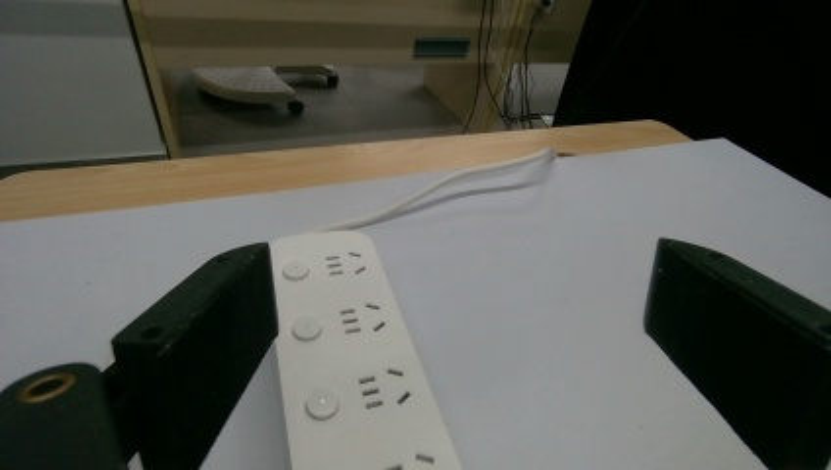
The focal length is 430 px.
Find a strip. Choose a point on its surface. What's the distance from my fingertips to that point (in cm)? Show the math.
Where the fingertips would meet: pixel (452, 263), depth ≈ 11.4 cm
Strip: pixel (353, 361), depth ≈ 20.9 cm
Forward = object depth - fingertip depth = 20.9 - 11.4 = 9.5 cm
Right of the fingertips ≈ -4.0 cm
Down from the fingertips ≈ 5.4 cm
Distance = √(forward² + right² + down²) = √(9.5² + (-4.0)² + 5.4²) = 11.6 cm
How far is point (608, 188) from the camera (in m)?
0.43
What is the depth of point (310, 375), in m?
0.20
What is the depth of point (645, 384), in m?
0.26
